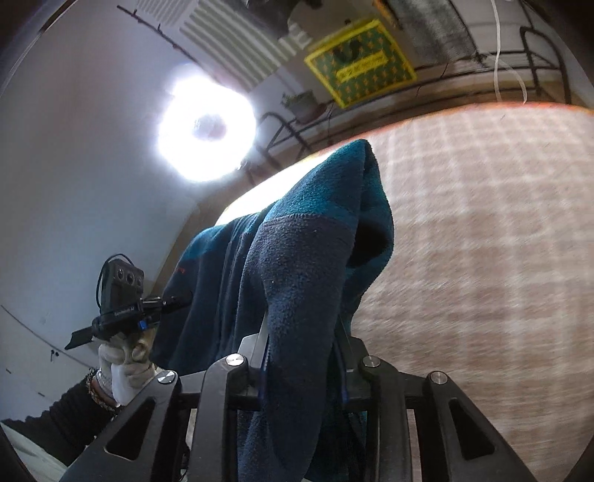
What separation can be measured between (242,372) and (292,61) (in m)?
1.179

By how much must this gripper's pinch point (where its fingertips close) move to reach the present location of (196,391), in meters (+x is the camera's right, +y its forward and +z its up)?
(-0.036, -0.064, -0.011)

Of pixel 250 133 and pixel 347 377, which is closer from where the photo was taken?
pixel 347 377

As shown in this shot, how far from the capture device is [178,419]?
56 millimetres

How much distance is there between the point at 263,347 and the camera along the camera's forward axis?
0.281 feet

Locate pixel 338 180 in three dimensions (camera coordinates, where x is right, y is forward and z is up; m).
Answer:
(0.019, 0.100, 0.035)

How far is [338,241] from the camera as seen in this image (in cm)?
9.4

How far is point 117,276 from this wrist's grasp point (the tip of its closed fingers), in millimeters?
252

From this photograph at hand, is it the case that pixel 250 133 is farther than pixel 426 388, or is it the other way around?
pixel 250 133

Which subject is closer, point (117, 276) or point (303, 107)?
point (117, 276)

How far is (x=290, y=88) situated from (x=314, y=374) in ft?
3.993

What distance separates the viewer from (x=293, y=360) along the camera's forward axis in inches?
3.14

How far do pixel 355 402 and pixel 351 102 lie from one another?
1.020 metres

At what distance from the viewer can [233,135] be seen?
2.239 feet

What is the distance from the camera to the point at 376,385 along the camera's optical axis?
0.216ft

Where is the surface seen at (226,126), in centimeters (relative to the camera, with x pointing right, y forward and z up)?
(-23.9, 65.7, 43.8)

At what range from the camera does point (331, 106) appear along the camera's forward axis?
0.932 meters

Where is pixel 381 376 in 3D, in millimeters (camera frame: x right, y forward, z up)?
(29, 68, -41)

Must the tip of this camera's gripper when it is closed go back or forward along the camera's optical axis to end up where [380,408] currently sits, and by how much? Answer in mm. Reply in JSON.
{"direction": "back", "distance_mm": 74}

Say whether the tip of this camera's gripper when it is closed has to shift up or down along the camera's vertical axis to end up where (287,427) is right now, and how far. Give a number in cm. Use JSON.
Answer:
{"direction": "down", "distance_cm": 2.8}

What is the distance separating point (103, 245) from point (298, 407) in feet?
9.106

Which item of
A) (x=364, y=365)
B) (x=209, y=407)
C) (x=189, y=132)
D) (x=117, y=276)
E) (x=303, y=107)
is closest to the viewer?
(x=209, y=407)

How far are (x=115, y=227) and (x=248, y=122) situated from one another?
2.214 meters

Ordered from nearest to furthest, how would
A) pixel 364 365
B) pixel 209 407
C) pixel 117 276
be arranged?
pixel 209 407 → pixel 364 365 → pixel 117 276

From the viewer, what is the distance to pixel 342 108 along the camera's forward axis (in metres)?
0.825

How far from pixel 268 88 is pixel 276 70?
13.6 cm

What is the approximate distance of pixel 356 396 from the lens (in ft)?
0.214
